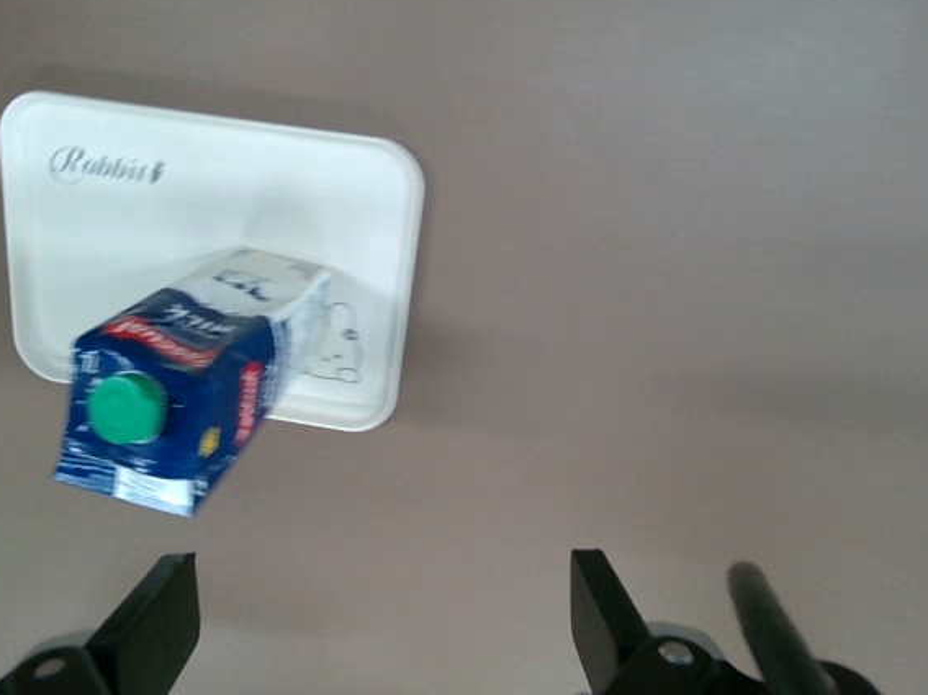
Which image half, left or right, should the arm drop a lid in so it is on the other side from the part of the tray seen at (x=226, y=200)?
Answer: right
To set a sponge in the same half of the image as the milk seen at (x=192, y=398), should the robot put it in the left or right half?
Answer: left
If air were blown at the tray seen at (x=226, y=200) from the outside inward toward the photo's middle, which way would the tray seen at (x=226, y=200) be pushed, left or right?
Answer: right
